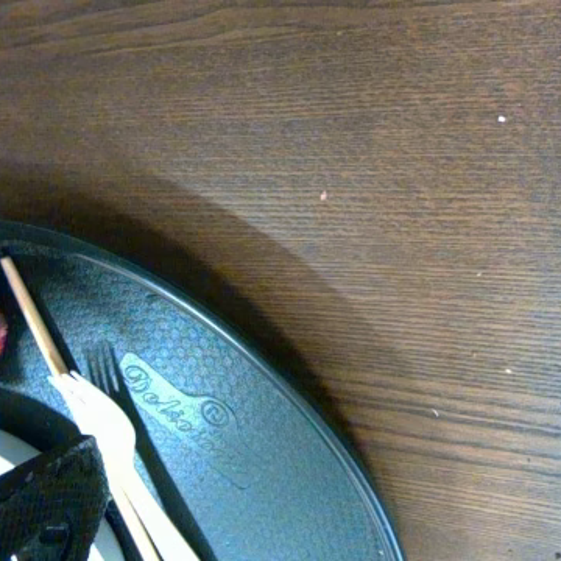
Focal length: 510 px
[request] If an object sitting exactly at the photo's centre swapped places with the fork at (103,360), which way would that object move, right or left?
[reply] left
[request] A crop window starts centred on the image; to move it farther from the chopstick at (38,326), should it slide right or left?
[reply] right
